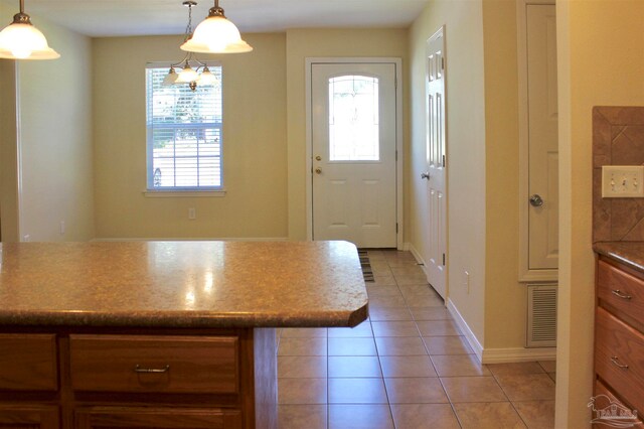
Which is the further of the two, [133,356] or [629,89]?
[629,89]

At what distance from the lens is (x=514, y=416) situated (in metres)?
2.69

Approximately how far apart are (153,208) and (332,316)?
236 inches

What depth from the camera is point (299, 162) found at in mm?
6566

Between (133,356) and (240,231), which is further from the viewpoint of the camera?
(240,231)

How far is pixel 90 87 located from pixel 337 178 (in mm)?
2957

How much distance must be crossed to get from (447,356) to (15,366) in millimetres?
2504

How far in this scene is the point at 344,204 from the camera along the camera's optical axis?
666 cm

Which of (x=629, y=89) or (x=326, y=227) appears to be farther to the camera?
(x=326, y=227)

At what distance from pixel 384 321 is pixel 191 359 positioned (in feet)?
9.35

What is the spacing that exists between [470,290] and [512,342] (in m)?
0.43

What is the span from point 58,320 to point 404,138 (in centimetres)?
557

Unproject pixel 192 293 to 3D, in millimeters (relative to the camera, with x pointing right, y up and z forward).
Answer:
(-320, -195, 1516)

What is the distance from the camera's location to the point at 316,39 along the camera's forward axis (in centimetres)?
647

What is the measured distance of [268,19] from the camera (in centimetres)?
603

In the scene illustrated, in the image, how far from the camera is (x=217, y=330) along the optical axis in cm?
139

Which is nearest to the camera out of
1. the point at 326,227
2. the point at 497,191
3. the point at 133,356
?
the point at 133,356

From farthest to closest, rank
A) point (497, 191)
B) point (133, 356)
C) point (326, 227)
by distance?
point (326, 227)
point (497, 191)
point (133, 356)

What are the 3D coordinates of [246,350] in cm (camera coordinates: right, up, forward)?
(-17, -31, 140)

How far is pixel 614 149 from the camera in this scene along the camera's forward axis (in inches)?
83.4

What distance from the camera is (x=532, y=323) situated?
331cm

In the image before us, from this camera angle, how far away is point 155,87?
22.5 feet

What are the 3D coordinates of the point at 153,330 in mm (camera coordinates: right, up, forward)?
(-384, -265, 1396)
